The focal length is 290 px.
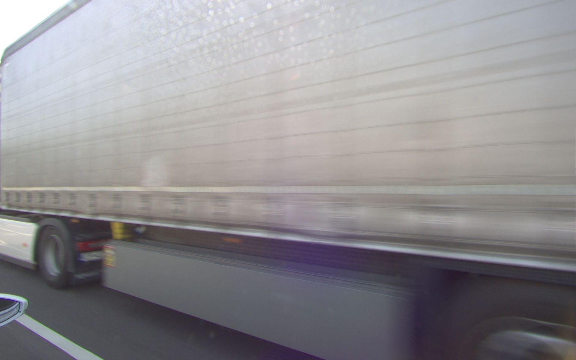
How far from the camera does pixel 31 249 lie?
4831 mm

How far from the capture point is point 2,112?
18.2 feet

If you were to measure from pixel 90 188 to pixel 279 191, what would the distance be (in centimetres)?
296

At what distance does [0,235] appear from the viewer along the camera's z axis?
5.55 metres

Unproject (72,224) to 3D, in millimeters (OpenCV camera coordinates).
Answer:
(-3131, 538, 4265)

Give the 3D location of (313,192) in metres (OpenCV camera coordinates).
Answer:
(0.17, 0.05, 2.03)

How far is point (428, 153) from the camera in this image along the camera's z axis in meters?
1.69

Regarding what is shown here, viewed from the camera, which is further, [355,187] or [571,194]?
[355,187]

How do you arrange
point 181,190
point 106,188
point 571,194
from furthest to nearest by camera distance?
point 106,188 → point 181,190 → point 571,194

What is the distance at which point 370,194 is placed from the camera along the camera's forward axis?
180cm

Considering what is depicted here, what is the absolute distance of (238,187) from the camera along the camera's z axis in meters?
2.39

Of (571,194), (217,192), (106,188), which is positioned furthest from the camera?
(106,188)

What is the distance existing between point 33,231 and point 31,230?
6 centimetres

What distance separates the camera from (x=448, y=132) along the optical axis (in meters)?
1.65

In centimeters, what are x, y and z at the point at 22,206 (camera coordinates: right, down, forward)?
(-461, 35, 510)

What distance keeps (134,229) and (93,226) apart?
3.27 ft

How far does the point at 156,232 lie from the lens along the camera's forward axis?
3975 mm

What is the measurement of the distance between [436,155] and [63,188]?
4.81 meters

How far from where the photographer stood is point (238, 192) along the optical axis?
2.35m

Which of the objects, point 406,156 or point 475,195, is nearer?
point 475,195

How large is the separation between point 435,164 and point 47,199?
5.27 metres

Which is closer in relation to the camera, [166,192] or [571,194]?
[571,194]

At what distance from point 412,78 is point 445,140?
0.40 m
